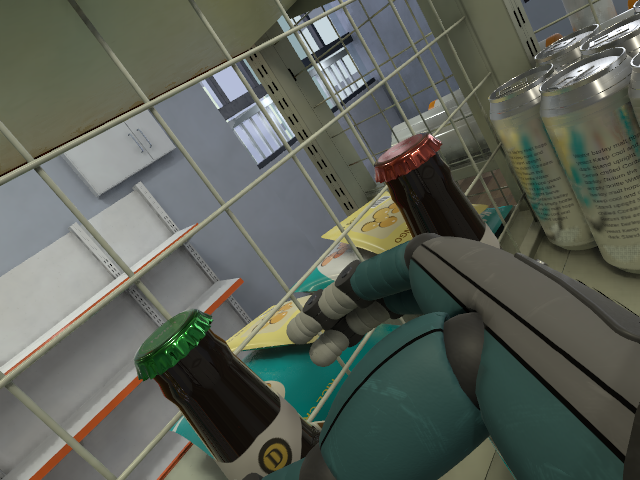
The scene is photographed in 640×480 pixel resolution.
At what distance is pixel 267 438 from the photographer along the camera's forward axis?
0.145 meters

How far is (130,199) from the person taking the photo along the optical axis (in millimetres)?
2458

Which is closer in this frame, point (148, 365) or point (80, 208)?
point (148, 365)

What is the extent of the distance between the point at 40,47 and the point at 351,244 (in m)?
0.214

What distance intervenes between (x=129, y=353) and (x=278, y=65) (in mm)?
2118

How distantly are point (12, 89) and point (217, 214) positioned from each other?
16.0 cm

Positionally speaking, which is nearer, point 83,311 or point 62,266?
point 83,311

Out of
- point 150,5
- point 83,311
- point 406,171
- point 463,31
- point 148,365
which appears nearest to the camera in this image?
point 148,365

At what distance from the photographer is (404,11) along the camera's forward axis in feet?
11.760

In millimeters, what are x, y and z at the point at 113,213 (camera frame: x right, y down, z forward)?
(-1186, -152, 2388)

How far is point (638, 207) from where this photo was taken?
0.982 ft

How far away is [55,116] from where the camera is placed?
351 millimetres

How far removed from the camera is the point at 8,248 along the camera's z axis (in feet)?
6.898

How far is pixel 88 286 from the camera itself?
2.258m

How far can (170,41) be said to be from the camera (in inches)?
14.15

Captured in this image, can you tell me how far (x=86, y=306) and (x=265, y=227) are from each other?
1346 mm

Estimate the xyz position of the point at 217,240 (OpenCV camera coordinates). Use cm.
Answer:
(-69.4, 0.3, 281.7)

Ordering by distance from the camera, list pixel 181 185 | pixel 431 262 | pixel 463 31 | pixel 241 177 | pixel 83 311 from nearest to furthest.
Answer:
pixel 431 262
pixel 463 31
pixel 83 311
pixel 181 185
pixel 241 177

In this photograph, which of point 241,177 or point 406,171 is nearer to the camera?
point 406,171

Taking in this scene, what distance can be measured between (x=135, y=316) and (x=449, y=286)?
2574mm

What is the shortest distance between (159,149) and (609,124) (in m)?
2.644

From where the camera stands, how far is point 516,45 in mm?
412

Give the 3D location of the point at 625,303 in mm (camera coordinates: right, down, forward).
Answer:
(235, 49, 320)
